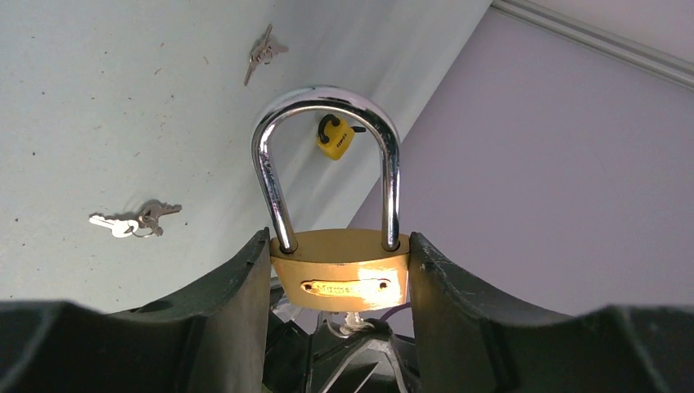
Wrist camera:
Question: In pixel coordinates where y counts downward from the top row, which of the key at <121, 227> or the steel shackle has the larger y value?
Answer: The key.

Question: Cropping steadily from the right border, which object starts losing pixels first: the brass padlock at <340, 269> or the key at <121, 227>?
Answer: The brass padlock.

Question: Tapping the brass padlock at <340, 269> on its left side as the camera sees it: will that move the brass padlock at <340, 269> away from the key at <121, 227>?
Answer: Yes.

